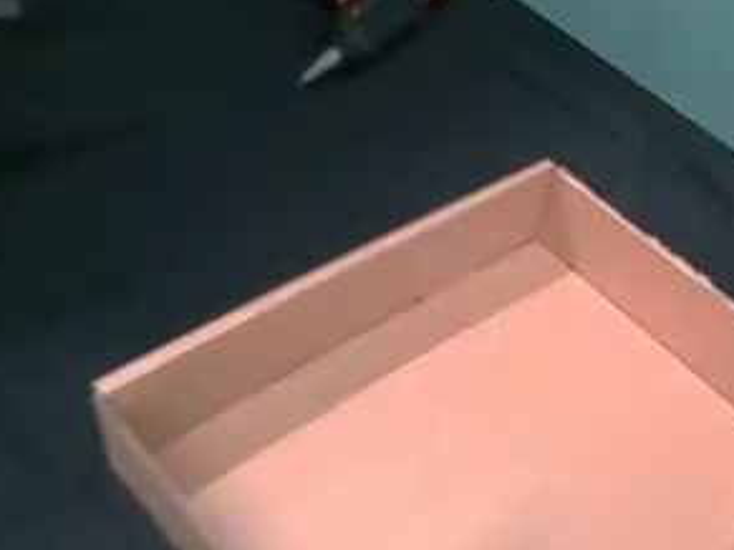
Quick check: how far is the spot at pixel 134,344 from the spot at pixel 160,500?
1) 170 millimetres
2) 40 millimetres
3) 349 millimetres
4) 83 millimetres
4)
Quick check: how far is the spot at pixel 278,369 from the spot at pixel 51,546?
1) 30 millimetres
2) 92 millimetres
3) 17 millimetres
4) 53 millimetres
2)
Quick check: how far is the spot at pixel 510,253 from the spot at pixel 301,518?
1) 152 millimetres
2) 256 millimetres
1)
Do you think the spot at pixel 278,369 or the spot at pixel 510,253 is closer to the camera?
1) the spot at pixel 510,253
2) the spot at pixel 278,369
2)
So how far away from us is the spot at pixel 160,500 in this picture?
1) 496 millimetres
2) 299 millimetres
2)
In this picture, how far from the camera is the spot at pixel 134,344?
1) 169 millimetres
2) 77 millimetres
3) 368 millimetres
4) 801 millimetres
3)
Say which is nearer to the lens: the spot at pixel 301,518 or the spot at pixel 34,102.
1) the spot at pixel 301,518
2) the spot at pixel 34,102
1)
What is the depth value of the spot at pixel 51,546?
1) 311 millimetres
2) 167 millimetres
1)
